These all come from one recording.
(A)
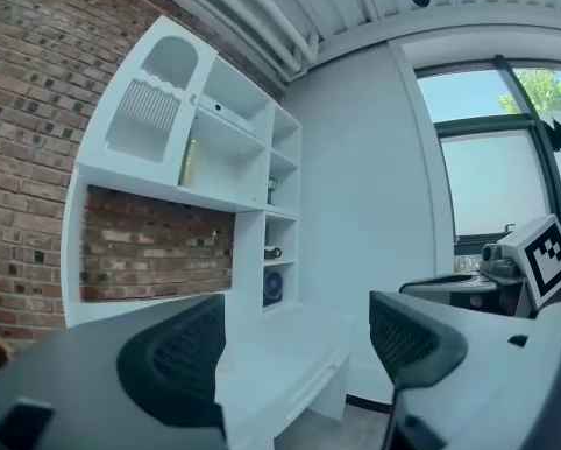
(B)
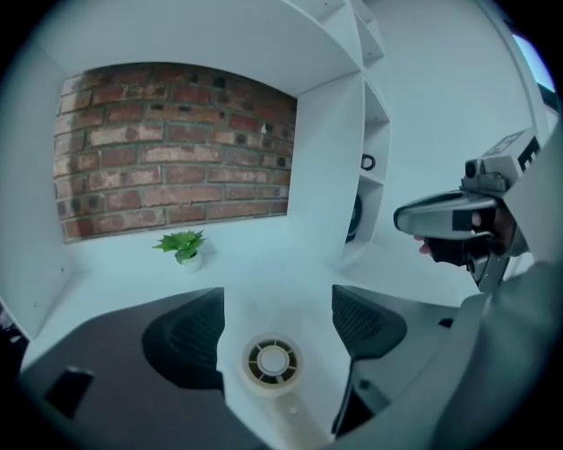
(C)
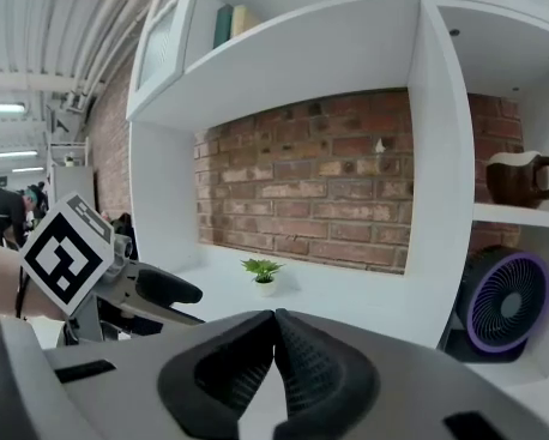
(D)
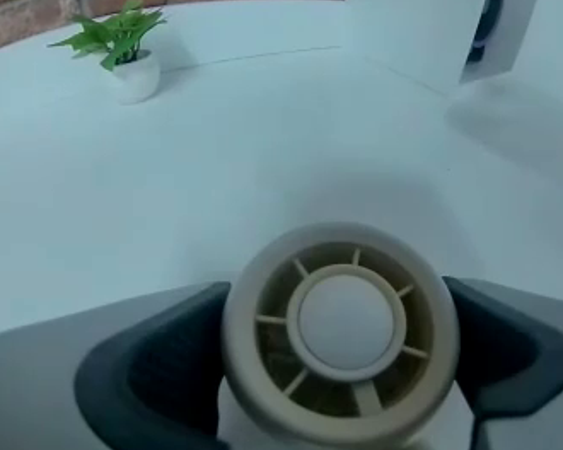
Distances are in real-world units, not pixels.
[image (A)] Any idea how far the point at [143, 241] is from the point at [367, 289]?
about 114.8 cm
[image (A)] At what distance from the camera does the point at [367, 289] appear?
about 88.3 cm
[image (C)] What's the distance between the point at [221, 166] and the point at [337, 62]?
about 54.7 cm
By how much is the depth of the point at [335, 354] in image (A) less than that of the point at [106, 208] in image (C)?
108.8 cm
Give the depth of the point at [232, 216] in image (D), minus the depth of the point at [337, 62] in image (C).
-10.7 cm
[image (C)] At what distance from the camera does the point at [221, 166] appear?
about 69.5 cm
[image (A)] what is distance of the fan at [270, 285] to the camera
about 95.1 cm
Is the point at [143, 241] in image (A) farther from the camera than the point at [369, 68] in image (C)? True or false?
true
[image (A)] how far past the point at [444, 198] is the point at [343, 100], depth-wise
about 40.7 cm
